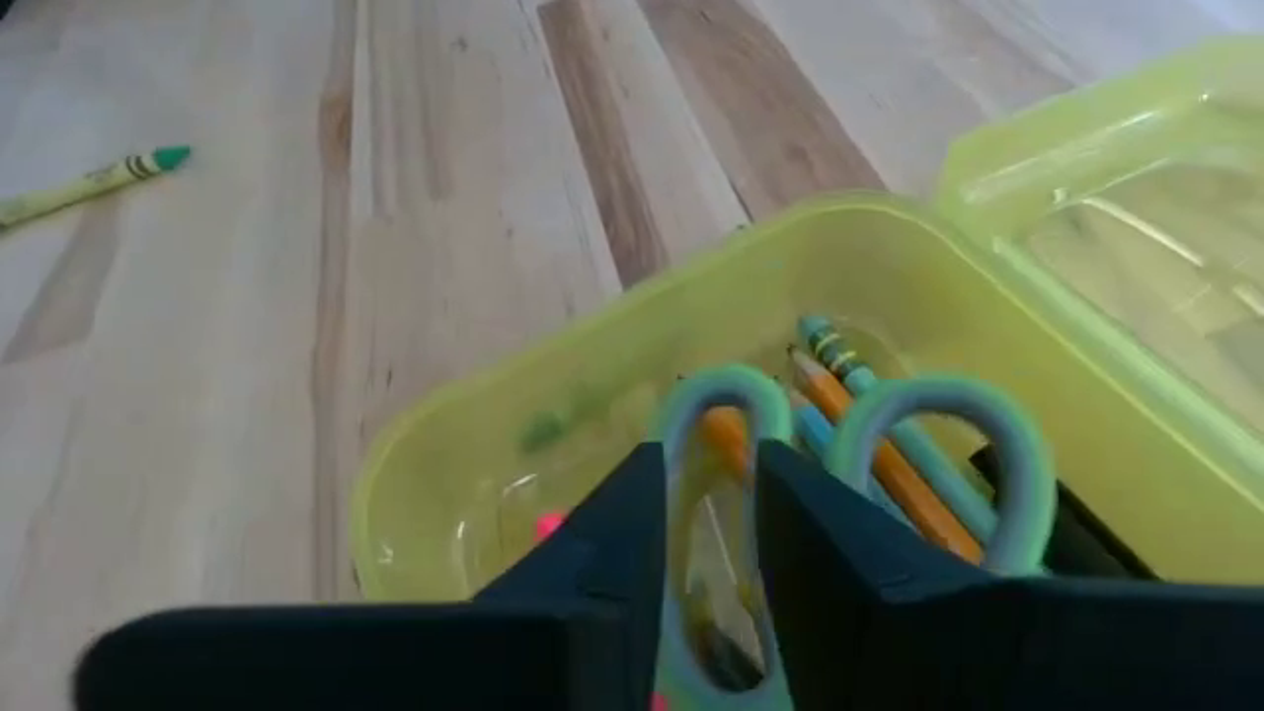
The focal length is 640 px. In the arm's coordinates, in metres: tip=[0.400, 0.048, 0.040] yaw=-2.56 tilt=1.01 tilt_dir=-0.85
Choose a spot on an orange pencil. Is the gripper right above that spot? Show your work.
Orange pencil: at (933, 516)
Going straight down, the gripper lands at: (729, 543)
Error right in the picture ≈ 0.042 m
Error up in the picture ≈ 0.000 m
Picture right, in the arm's axes = (cos(yaw), sin(yaw)) = (cos(-2.56), sin(-2.56)) = (-0.836, -0.549)
Picture up, in the arm's axes = (-sin(yaw), cos(yaw)) = (0.549, -0.836)
Move = error right * picture right + error up * picture up = 0.042 * (-0.836, -0.549) + 0.000 * (0.549, -0.836) = (-0.035, -0.023) m
Target = tip + move = (0.400, 0.048) + (-0.035, -0.023) = (0.365, 0.025) m
Length of the move = sqrt((-0.035)^2 + (-0.023)^2) = 0.042 m
Lined up (within 0.02 m)? 0.042 >= 0.02, so no
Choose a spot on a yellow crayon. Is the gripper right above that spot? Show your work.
Yellow crayon: at (133, 168)
Going straight down, the gripper lands at: (729, 543)
Error right in the picture ≈ -0.230 m
Error up in the picture ≈ 0.168 m
Picture right, in the arm's axes = (cos(yaw), sin(yaw)) = (cos(-2.56), sin(-2.56)) = (-0.836, -0.549)
Picture up, in the arm's axes = (-sin(yaw), cos(yaw)) = (0.549, -0.836)
Move = error right * picture right + error up * picture up = -0.230 * (-0.836, -0.549) + 0.168 * (0.549, -0.836) = (0.285, -0.014) m
Target = tip + move = (0.400, 0.048) + (0.285, -0.014) = (0.685, 0.034) m
Length of the move = sqrt(0.285^2 + (-0.014)^2) = 0.285 m
Lined up (within 0.02 m)? 0.285 >= 0.02, so no
